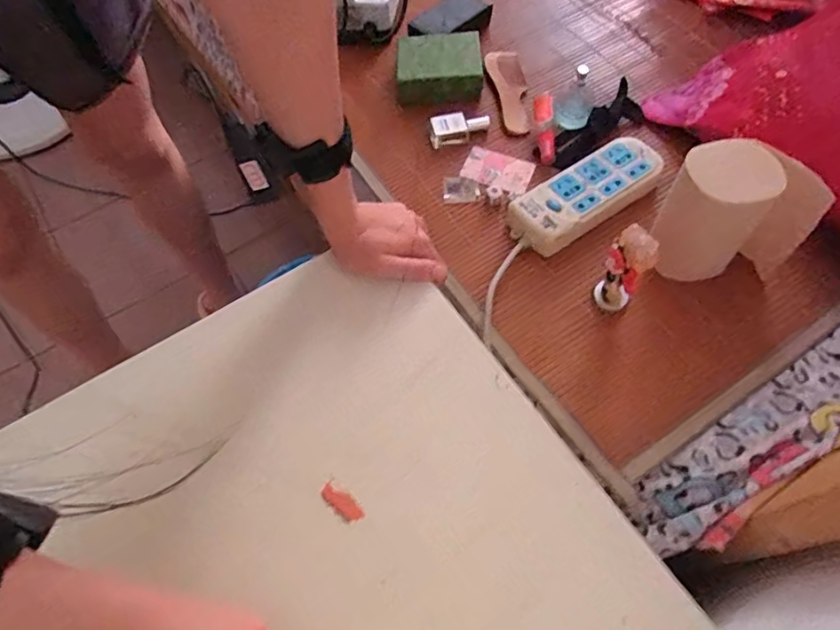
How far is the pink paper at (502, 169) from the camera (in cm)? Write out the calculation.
Edge pixels: (466, 158), (529, 183)
Physical span ≈ 8.9 cm
Apparent span = √((529 − 466)² + (183 − 158)²) = 68 px
Focal length ≈ 570 px
Depth = focal length × physical span / apparent span = 570 × 8.9 / 68 = 74.6 cm
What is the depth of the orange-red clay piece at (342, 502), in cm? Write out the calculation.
Edge pixels: (324, 484), (359, 519)
Physical span ≈ 4.0 cm
Apparent span = √((359 − 324)² + (519 − 484)²) = 49 px
Depth = focal length × physical span / apparent span = 570 × 4.0 / 49 = 46.5 cm
